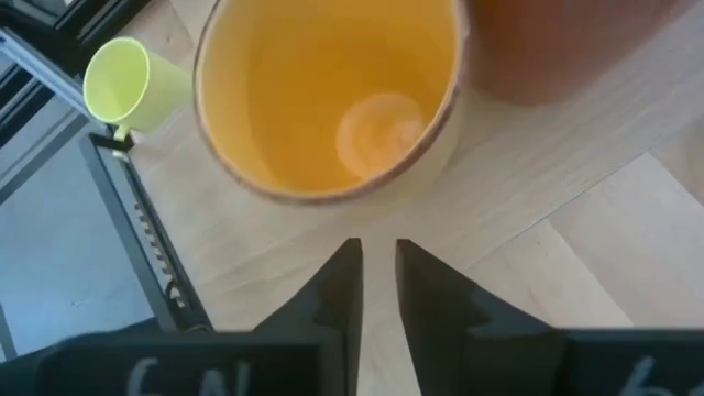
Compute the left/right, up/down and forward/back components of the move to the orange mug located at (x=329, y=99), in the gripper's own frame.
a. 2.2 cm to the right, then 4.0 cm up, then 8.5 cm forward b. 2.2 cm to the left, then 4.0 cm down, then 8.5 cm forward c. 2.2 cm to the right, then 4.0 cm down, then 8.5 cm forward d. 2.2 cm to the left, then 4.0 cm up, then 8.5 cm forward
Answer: d
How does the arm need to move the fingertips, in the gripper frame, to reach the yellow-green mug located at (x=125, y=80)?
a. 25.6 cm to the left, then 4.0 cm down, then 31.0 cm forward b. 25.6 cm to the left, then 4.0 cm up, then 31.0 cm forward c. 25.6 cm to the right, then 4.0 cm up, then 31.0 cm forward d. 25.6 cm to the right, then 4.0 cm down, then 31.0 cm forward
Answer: b
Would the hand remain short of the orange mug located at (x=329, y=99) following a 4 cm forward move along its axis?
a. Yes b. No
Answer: a
